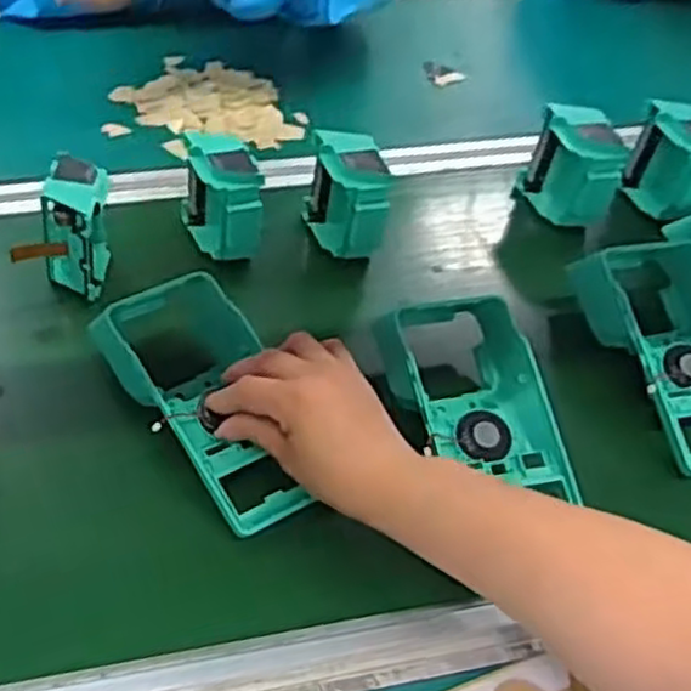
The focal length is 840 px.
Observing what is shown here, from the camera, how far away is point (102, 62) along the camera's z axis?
0.946 metres

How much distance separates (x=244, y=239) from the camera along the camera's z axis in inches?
25.67

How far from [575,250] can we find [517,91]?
18.68 inches

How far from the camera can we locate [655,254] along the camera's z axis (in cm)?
72.0

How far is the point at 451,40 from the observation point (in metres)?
1.191

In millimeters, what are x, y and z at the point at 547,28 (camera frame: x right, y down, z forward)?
(234, -375, 1191)

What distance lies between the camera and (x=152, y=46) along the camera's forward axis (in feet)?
3.217

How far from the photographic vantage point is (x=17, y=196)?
2.151 feet

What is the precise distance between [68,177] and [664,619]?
466mm

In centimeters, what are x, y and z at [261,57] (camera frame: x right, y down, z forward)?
(-10.4, -31.2, 101.4)

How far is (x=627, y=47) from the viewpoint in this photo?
1164 millimetres

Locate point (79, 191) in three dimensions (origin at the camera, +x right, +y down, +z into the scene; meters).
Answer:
(-0.184, -0.102, 0.580)

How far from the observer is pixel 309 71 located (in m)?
1.026

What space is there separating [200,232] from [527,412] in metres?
0.292

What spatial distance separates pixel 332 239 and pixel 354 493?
0.290 m

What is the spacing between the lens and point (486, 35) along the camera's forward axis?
119.6 centimetres
